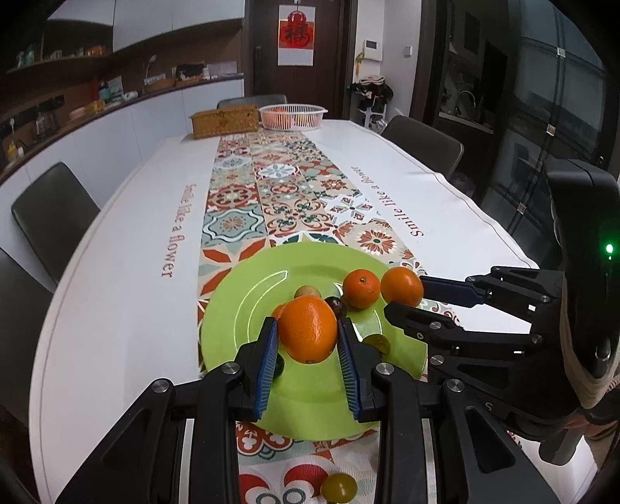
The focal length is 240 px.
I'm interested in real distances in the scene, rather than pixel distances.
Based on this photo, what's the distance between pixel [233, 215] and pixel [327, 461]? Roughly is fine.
14 inches
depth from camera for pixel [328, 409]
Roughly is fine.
7 inches
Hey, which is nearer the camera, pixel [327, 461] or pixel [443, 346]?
pixel [443, 346]
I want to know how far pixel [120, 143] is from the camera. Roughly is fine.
43 inches
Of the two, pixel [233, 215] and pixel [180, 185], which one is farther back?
pixel [180, 185]
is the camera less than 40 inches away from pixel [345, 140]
yes
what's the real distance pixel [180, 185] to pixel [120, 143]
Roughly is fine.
52 inches
